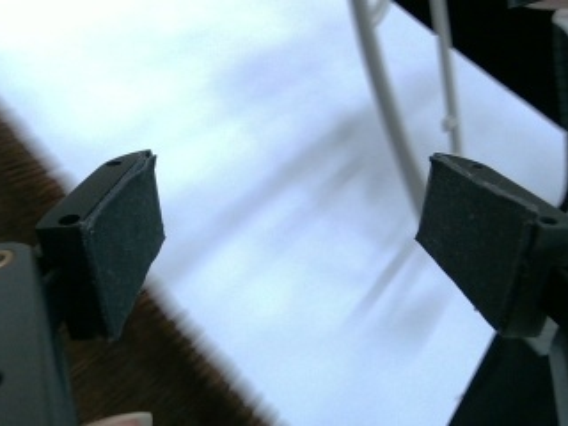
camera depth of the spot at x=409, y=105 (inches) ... 17.7
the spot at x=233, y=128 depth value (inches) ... 13.3
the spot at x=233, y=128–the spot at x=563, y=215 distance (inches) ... 11.3
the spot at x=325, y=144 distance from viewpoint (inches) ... 14.4
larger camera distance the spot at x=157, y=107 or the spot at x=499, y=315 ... spot at x=157, y=107
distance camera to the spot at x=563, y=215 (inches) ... 3.1
